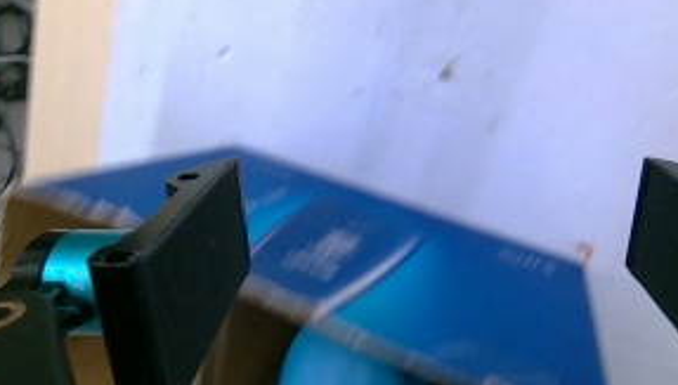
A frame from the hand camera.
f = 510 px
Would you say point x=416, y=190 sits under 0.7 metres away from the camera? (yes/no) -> yes
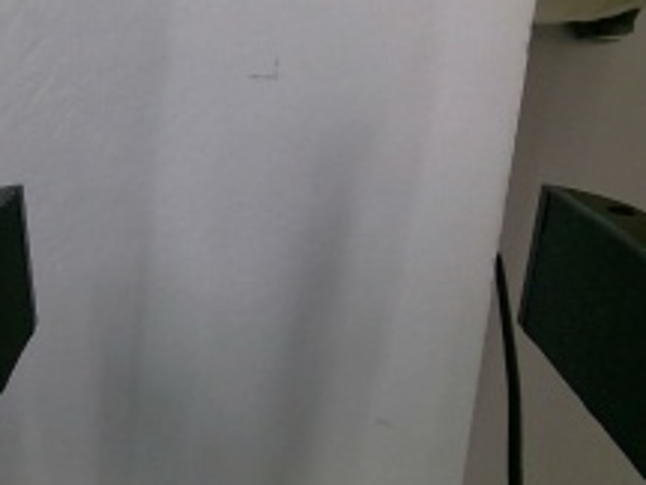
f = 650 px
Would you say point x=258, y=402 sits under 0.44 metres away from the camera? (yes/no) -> yes
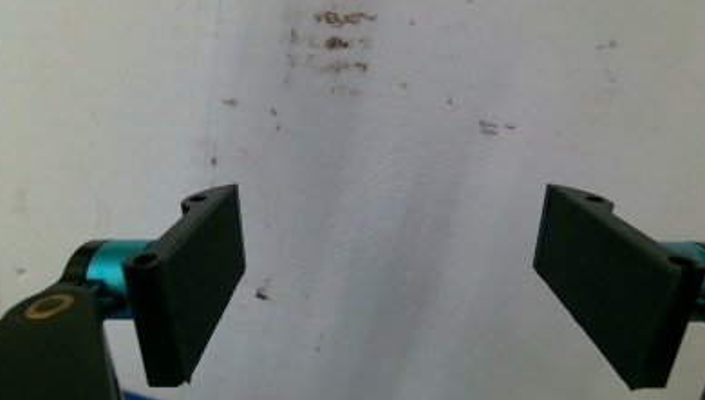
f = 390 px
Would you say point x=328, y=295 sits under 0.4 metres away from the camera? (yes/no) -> yes
